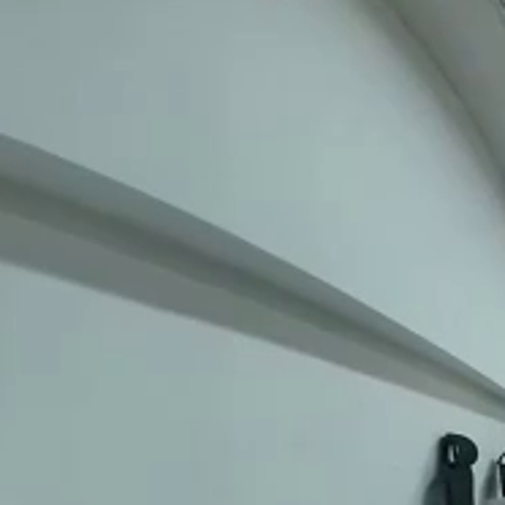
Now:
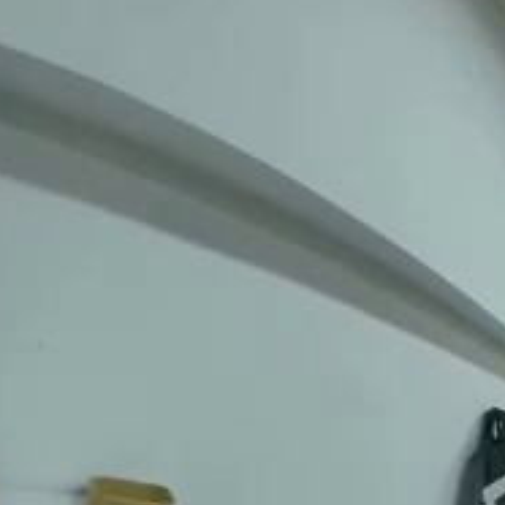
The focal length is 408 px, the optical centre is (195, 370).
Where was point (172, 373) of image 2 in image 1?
[122, 436]
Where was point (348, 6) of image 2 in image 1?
[280, 57]
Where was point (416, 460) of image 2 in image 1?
[377, 495]
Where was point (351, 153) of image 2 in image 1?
[289, 202]
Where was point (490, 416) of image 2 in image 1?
[445, 442]
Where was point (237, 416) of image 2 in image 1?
[192, 474]
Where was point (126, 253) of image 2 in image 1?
[67, 317]
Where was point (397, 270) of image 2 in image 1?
[341, 312]
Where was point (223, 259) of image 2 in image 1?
[167, 316]
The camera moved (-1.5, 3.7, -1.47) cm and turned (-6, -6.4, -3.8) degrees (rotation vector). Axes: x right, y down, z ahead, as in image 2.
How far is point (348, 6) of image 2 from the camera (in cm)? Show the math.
In image 1: (280, 57)
Lens distortion: too large to triangulate
Depth by eye: about 86.2 cm
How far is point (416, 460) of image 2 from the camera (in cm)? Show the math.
In image 1: (377, 495)
Lens distortion: too large to triangulate
Depth by eye: about 146.0 cm
